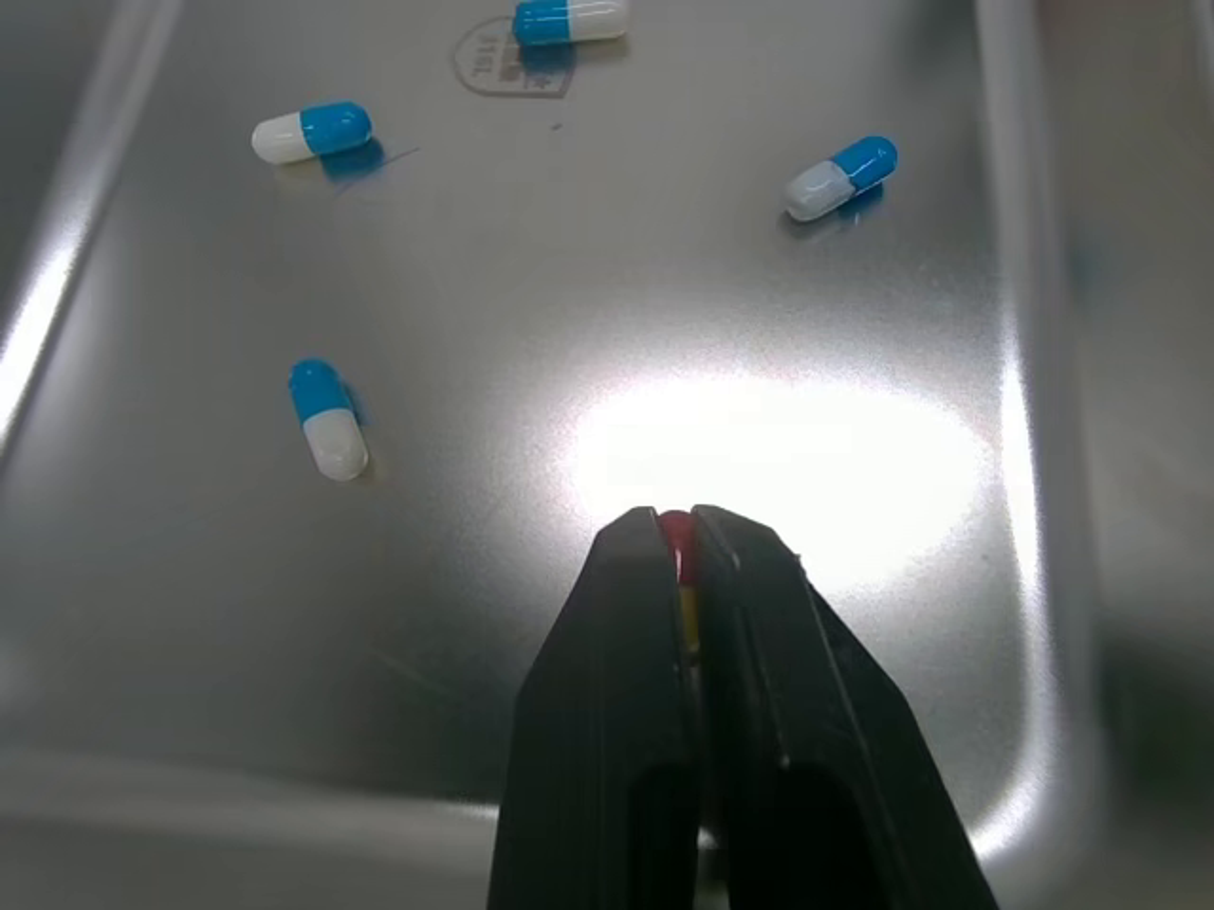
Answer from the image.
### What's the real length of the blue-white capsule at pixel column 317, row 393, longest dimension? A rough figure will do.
19 mm

